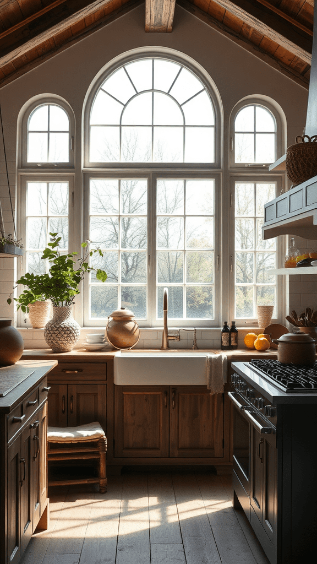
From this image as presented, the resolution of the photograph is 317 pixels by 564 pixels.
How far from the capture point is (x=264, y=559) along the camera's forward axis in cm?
267

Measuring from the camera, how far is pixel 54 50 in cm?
461

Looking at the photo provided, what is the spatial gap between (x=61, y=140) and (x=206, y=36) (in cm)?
173

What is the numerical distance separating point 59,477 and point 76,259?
1.94 m

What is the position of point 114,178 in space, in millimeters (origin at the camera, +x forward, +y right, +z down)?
(4758, -431, -1022)

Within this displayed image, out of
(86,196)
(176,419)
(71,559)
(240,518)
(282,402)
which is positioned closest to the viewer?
(282,402)

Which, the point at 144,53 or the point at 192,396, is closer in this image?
the point at 192,396

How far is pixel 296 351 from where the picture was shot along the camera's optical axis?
2.78m

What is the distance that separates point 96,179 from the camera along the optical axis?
4.77 m

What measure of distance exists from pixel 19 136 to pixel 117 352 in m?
2.33

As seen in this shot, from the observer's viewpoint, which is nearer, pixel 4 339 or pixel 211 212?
pixel 4 339

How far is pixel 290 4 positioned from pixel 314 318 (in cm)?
261

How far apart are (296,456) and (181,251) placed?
2.84 metres

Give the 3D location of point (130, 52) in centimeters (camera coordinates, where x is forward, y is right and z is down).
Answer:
(471, -28, -224)

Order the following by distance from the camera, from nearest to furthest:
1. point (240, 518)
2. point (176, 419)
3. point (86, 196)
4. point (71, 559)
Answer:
point (71, 559) → point (240, 518) → point (176, 419) → point (86, 196)

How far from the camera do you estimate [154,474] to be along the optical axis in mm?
4020

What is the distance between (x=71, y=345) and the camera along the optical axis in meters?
4.19

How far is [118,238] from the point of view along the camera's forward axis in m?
4.76

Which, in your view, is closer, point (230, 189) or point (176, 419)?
point (176, 419)

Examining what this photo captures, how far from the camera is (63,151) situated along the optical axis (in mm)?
4758

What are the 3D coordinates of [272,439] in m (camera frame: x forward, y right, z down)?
(2.28, 0.54, 0.75)

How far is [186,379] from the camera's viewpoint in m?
3.94

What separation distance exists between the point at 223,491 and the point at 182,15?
4.30 meters
